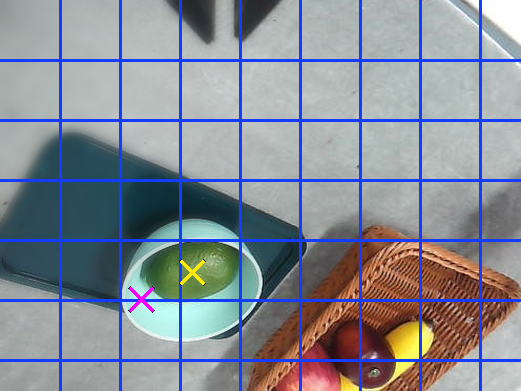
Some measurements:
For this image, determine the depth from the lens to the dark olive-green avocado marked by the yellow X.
39.9 cm

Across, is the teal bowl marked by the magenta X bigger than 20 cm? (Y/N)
N

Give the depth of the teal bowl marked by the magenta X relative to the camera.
41.5 cm

